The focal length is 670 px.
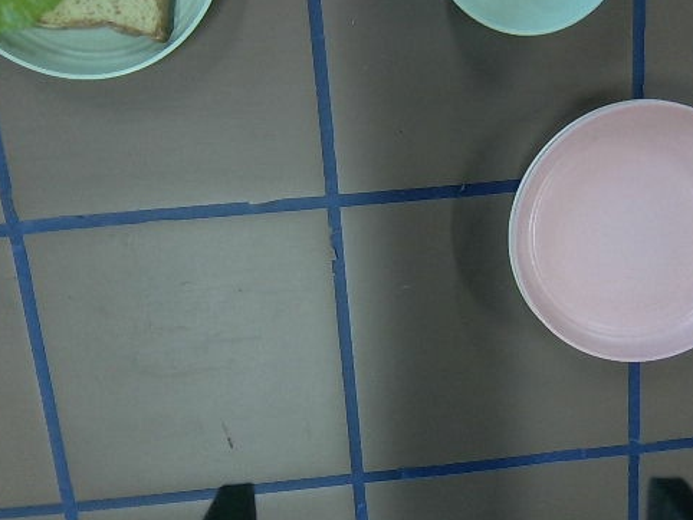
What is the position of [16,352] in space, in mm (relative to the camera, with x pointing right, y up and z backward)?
(-258, -73, -544)

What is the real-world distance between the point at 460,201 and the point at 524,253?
0.064 meters

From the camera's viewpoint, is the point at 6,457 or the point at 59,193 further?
the point at 6,457

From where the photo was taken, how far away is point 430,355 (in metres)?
0.546

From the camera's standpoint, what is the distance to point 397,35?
1.613 ft

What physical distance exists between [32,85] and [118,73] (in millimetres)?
77

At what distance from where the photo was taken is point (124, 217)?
20.51 inches

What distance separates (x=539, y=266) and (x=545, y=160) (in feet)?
0.282

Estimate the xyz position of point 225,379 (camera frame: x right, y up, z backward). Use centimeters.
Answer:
(-9.8, -9.7, -55.0)

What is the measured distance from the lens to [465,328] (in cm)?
54.1

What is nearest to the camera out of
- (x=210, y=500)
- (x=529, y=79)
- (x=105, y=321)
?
(x=529, y=79)

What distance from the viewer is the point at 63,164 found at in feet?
1.681

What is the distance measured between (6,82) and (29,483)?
12.61 inches

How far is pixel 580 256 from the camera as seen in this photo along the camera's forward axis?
0.518 m

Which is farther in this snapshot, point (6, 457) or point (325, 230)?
point (6, 457)

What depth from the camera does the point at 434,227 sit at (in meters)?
0.523

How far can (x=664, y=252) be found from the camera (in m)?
0.518

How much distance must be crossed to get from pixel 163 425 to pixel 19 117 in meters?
0.262

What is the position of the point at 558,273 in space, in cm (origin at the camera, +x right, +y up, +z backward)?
(16.8, -1.1, -51.9)

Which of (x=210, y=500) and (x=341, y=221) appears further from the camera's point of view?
(x=210, y=500)

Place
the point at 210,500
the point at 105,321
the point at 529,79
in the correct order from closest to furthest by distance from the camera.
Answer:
the point at 529,79 → the point at 105,321 → the point at 210,500

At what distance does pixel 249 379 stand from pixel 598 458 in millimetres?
308

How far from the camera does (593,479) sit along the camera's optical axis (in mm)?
571
